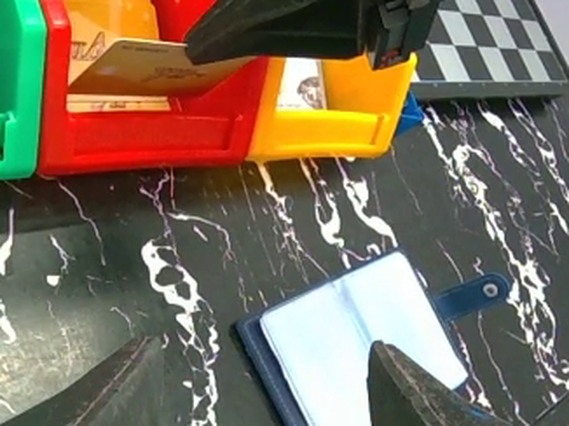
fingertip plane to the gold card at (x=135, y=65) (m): 0.20
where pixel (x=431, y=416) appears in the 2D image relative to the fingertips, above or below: below
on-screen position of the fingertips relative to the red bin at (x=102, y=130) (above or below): below
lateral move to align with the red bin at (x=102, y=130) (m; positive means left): +0.08
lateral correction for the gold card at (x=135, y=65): left
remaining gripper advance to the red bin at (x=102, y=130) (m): 0.17
